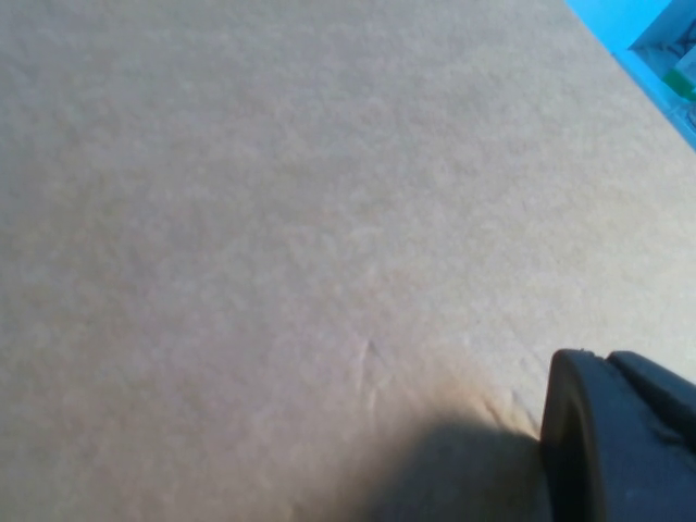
Less than 7.3 cm from the camera: is that where the surface at x=197, y=255 is? -> No.
does the surface at x=61, y=283 sit further than 20 cm away from the lens -> No.
Tell me which of the surface at x=589, y=390 and the surface at x=575, y=177 is more distant from the lens. -> The surface at x=575, y=177, I'd say.
What's the distance to the surface at x=225, y=228 from the camera position? [centimeters] -> Its depth is about 13.2 cm.
From where this photo was taken, how far away is the surface at x=238, y=436? [centimeters] -> 11.0 cm.
